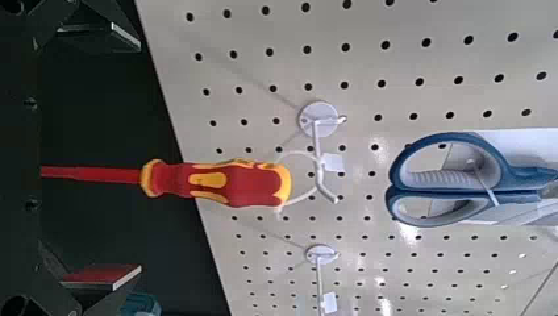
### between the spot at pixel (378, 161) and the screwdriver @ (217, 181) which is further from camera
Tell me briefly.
The spot at pixel (378, 161) is further away.

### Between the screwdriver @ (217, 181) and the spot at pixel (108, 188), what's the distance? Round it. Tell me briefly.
About 23 cm apart.

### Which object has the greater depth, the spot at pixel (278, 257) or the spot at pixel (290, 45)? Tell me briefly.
The spot at pixel (278, 257) is more distant.

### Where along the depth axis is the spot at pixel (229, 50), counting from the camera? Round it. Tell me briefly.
Roughly 22 cm from the viewpoint.

